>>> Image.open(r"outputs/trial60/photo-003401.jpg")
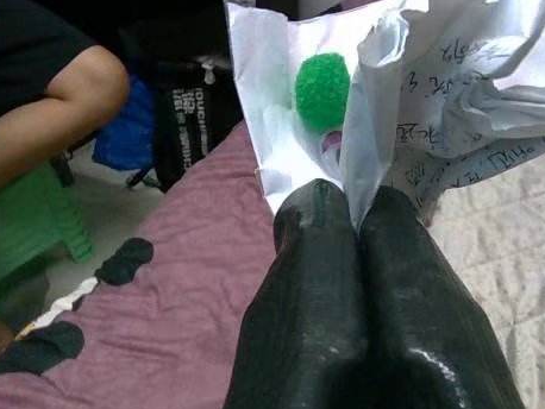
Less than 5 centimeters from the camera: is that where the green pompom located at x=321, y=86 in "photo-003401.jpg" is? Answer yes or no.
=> no
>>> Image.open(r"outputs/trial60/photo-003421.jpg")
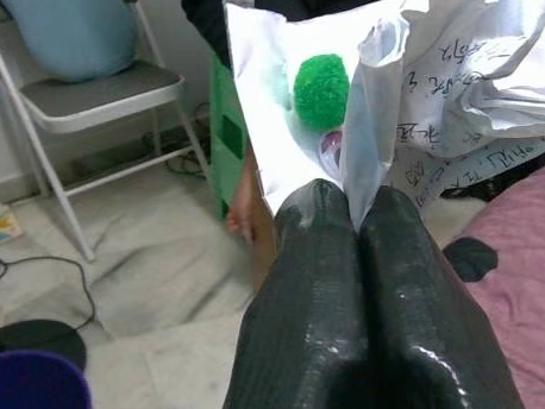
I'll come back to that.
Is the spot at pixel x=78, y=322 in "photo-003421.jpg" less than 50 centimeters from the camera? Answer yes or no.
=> no
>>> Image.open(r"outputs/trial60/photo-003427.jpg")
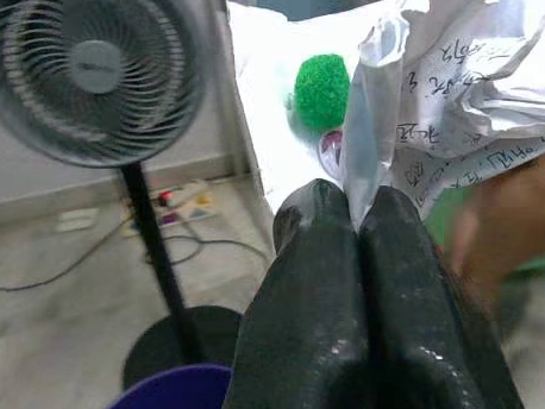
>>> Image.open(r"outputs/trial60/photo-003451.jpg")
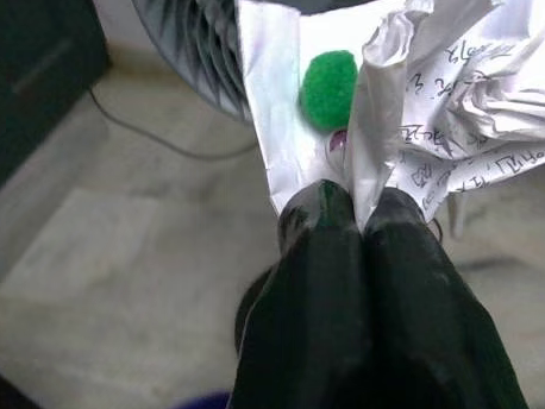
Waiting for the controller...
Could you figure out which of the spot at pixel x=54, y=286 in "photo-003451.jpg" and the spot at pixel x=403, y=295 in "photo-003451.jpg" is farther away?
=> spot at pixel x=54, y=286 in "photo-003451.jpg"
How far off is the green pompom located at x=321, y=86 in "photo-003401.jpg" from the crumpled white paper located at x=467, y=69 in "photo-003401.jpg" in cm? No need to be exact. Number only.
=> 3
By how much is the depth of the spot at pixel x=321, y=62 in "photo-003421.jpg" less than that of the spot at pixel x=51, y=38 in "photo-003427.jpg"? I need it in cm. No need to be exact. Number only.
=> 45
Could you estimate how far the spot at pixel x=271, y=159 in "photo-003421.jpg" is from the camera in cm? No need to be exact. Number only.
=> 11
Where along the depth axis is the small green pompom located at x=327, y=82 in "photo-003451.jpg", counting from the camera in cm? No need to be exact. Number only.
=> 12
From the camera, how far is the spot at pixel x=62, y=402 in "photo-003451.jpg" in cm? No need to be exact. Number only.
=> 83
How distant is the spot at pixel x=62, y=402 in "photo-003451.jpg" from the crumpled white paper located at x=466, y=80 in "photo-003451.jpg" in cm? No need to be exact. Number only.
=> 90
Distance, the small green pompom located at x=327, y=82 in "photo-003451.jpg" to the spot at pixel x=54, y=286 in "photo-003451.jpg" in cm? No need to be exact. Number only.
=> 95
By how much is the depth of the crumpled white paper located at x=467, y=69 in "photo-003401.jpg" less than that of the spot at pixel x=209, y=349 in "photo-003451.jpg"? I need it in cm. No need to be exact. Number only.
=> 76
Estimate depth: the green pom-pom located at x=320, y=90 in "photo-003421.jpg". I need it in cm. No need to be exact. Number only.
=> 12
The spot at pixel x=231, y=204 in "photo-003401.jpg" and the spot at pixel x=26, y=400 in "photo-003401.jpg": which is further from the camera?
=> spot at pixel x=231, y=204 in "photo-003401.jpg"
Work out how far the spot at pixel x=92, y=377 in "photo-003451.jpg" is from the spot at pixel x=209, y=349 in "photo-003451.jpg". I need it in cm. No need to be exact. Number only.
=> 20
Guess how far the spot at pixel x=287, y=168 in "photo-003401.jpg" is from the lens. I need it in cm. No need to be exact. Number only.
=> 11
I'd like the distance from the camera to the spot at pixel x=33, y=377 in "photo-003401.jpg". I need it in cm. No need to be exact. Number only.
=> 51
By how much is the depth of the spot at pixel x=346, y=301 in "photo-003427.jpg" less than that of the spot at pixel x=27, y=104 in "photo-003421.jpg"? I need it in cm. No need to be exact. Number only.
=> 115
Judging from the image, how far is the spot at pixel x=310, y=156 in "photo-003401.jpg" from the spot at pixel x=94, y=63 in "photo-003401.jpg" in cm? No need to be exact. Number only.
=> 92
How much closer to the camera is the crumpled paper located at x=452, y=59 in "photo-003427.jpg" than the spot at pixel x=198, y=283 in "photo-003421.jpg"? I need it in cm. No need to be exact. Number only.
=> 109
